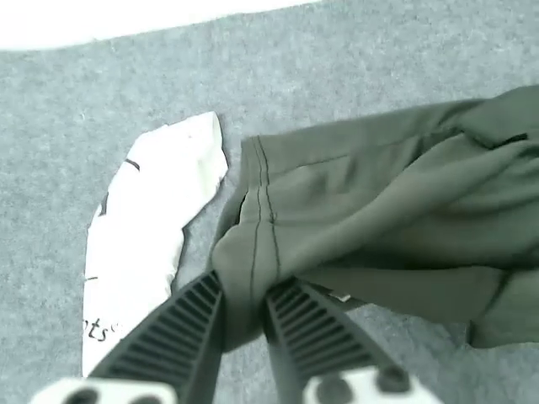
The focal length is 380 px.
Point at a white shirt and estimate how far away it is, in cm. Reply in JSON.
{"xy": [152, 226], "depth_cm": 34.1}
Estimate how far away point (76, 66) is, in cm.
46.2
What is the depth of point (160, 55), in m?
0.45
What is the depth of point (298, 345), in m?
0.09
